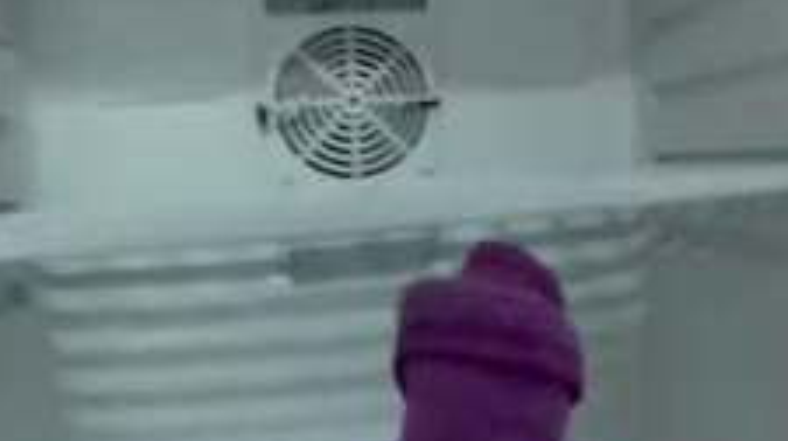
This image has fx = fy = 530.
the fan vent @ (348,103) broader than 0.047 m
Yes.
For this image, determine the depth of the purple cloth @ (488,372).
8.0 cm.
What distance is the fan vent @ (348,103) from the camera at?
25.6 cm.
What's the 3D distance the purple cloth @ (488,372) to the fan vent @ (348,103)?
20.2 cm.
